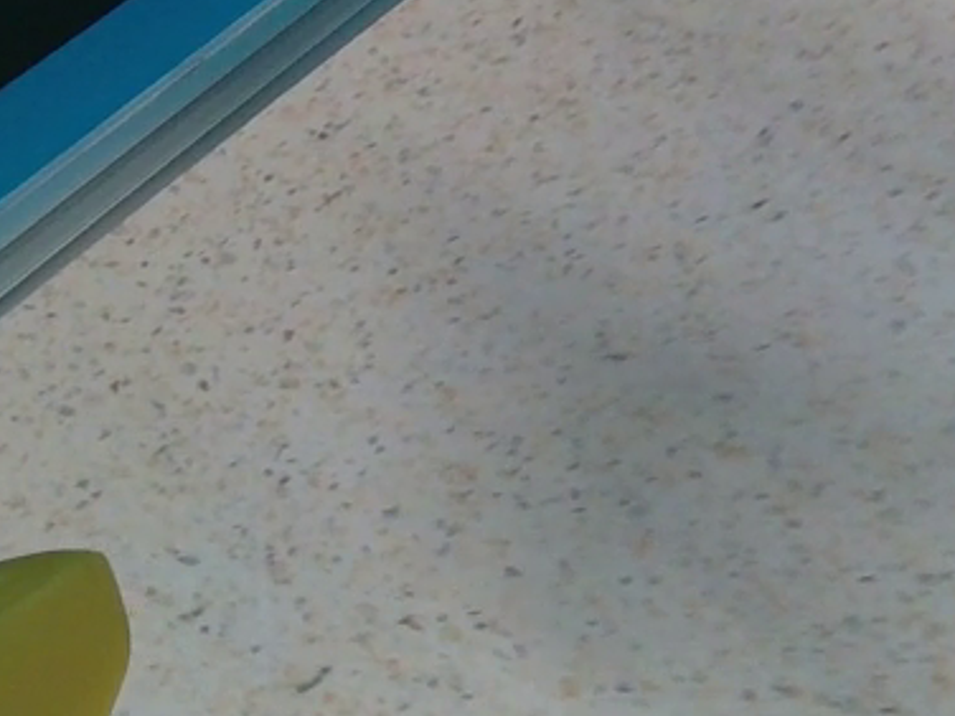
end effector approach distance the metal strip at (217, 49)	0.241 m
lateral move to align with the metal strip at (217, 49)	Left by 0.128 m
